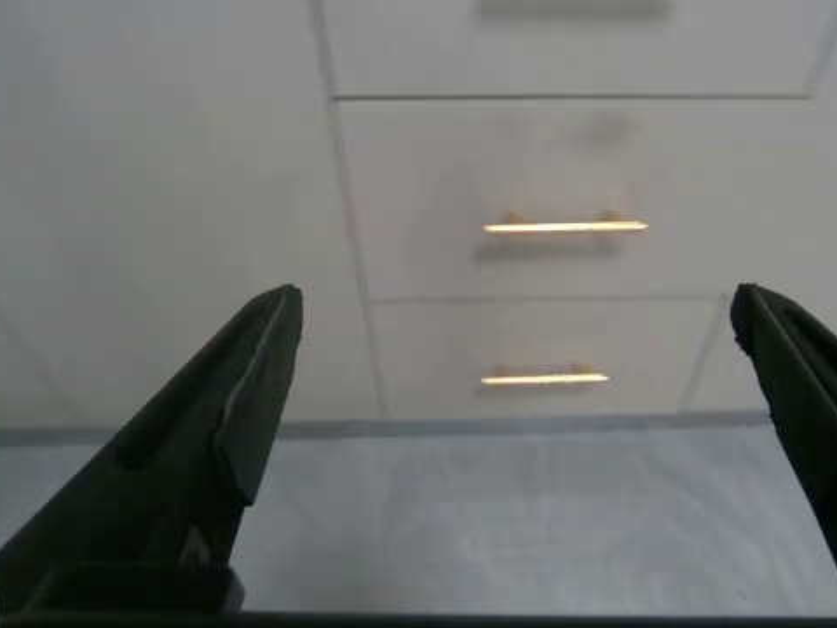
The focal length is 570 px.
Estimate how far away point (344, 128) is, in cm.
47.9
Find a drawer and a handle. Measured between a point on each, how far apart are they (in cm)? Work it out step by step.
Drawer: pixel (414, 46), depth ≈ 43.6 cm
Handle: pixel (513, 227), depth ≈ 55.1 cm
Difference in the image plane ≈ 14.9 cm
Depth difference = 55.1 - 43.6 = 11.5 cm
Total distance = sqrt(difference in the image plane^2 + depth difference^2) = sqrt(14.9^2 + 11.5^2) = 18.8 cm
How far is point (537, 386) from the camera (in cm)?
74.8
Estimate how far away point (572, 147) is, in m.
0.50
